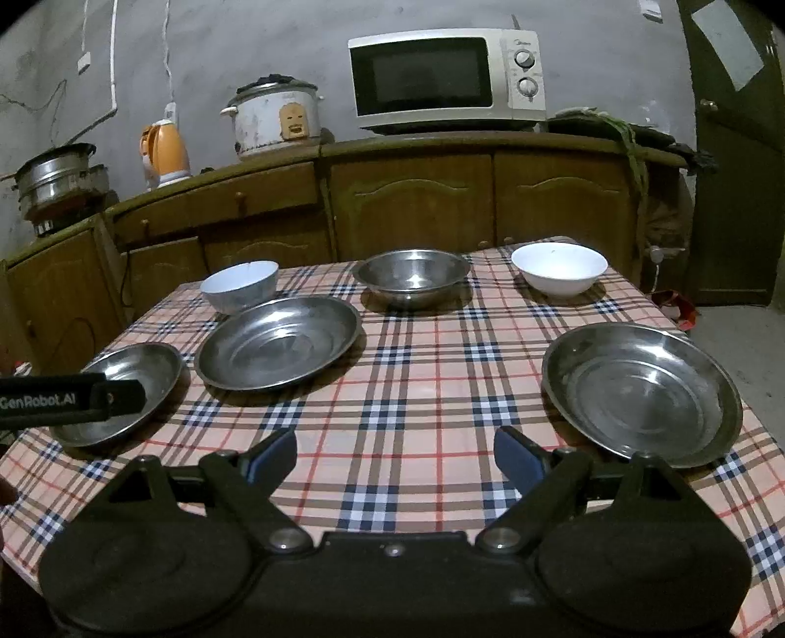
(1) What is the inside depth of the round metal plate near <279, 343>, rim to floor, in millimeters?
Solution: 26 mm.
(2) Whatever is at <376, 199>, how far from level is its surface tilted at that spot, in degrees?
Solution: 88 deg.
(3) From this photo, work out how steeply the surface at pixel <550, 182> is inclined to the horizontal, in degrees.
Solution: 87 deg.
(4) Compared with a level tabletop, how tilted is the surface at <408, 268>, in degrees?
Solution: 48 deg.
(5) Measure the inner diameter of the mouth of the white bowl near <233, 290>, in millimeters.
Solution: 119 mm.
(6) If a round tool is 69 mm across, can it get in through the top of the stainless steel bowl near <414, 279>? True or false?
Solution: True.
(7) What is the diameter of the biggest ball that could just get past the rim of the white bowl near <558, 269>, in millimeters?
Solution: 134 mm.
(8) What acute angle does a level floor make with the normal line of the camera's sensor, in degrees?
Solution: 27 deg.
